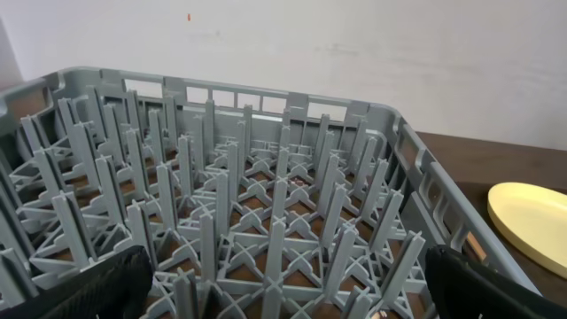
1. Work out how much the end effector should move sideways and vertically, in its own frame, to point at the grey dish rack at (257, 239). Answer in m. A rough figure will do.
left by 0.03, down by 0.13
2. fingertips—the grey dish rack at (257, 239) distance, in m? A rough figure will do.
0.21
